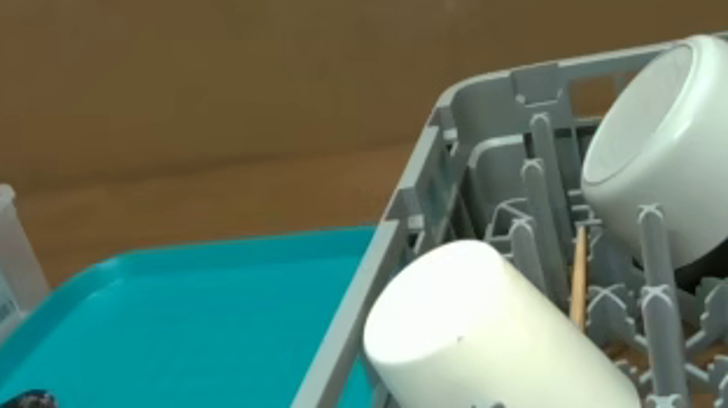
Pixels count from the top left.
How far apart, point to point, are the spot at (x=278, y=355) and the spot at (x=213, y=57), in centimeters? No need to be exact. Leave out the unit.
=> 33
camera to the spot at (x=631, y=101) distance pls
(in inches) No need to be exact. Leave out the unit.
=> 14
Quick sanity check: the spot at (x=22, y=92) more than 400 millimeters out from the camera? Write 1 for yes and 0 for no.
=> 1
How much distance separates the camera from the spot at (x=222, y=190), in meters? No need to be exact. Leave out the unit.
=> 0.69
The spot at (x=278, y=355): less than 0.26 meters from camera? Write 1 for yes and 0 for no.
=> 0
